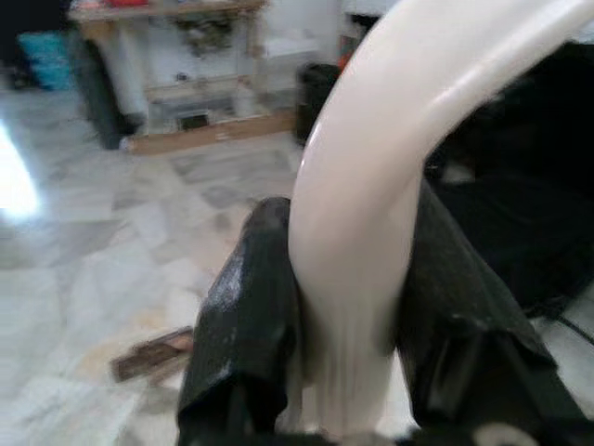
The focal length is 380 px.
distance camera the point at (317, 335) 6.7 cm
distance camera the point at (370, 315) 6.5 cm
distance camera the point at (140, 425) 83.6 cm
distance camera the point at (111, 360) 96.8 cm
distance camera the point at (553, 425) 6.4 cm
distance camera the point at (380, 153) 6.9 cm
